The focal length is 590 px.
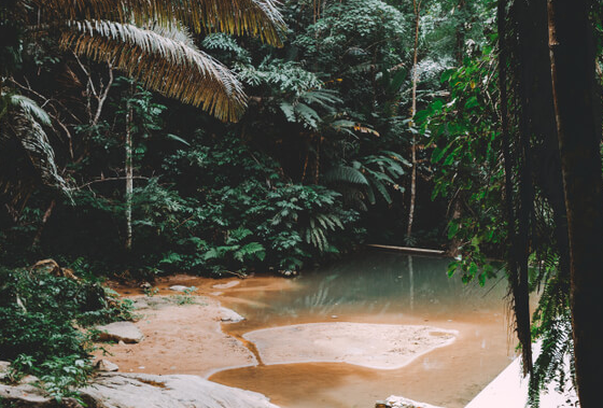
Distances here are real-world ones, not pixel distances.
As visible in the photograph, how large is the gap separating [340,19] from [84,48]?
9.03m

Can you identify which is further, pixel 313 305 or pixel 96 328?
pixel 313 305

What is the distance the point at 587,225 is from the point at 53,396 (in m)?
4.93

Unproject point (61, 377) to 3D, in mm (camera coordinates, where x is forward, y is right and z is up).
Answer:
(5560, -2151, -1542)

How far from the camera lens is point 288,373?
7.68 metres

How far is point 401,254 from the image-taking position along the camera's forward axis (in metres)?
16.6

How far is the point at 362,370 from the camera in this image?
770 centimetres

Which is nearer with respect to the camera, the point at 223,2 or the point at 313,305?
the point at 223,2

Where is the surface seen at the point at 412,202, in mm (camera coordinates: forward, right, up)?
(17184, 3258, 58)

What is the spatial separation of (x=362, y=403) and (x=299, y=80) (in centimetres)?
989

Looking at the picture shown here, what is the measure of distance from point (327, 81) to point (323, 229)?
4.48m

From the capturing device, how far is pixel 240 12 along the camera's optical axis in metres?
7.83

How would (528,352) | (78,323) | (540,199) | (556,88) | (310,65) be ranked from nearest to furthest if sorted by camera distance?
(556,88) < (528,352) < (540,199) < (78,323) < (310,65)

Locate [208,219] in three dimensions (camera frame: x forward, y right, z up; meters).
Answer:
(14.30, -2.21, -0.33)

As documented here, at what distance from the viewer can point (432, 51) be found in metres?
18.8

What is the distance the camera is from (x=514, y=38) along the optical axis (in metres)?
1.68

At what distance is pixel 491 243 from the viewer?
11.7ft

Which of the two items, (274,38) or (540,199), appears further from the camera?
(274,38)

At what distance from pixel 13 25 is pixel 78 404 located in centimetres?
458

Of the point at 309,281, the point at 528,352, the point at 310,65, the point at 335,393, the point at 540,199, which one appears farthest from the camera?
the point at 310,65

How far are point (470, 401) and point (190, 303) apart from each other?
5805 millimetres

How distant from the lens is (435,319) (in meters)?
10.3

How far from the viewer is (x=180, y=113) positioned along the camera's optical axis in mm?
15758
